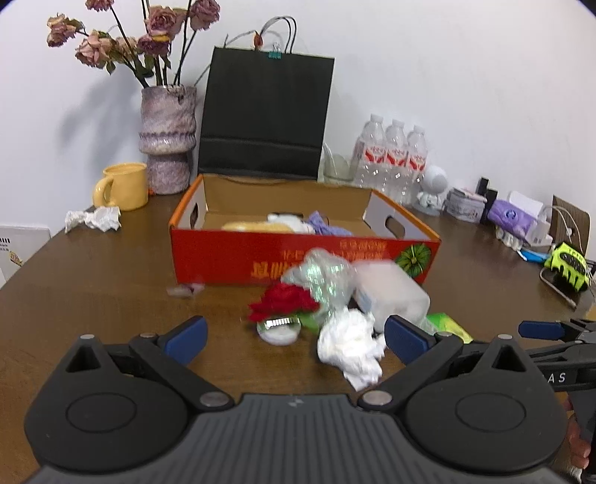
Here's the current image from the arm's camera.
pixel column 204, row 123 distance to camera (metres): 0.496
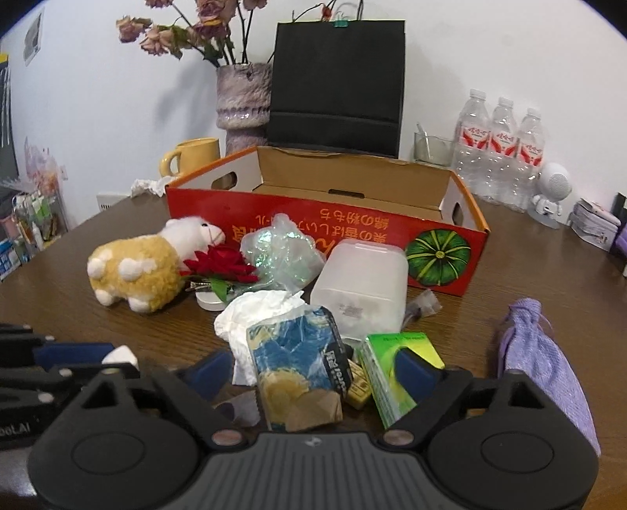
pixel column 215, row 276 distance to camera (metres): 0.211
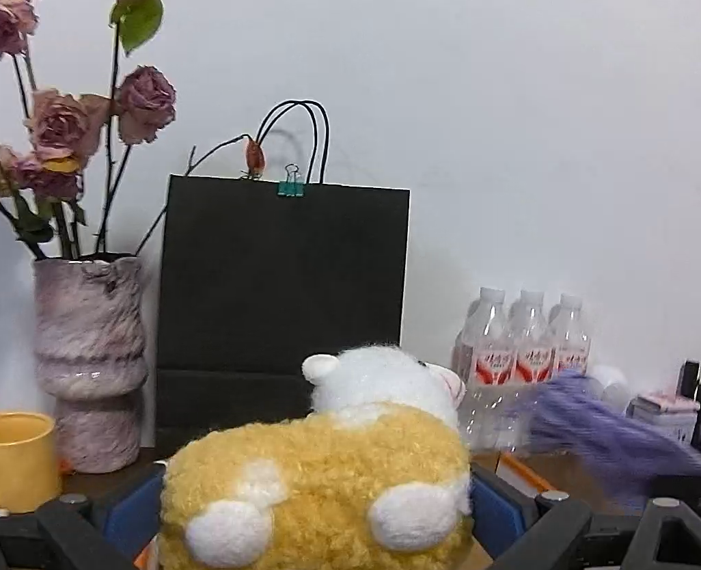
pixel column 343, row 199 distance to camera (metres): 0.520
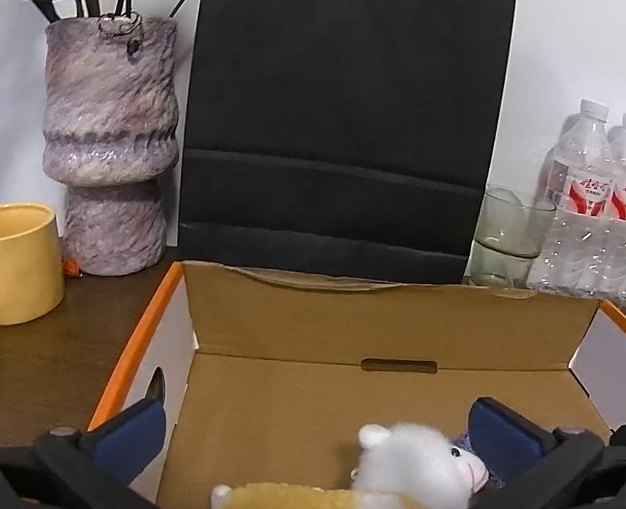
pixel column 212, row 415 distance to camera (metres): 0.276
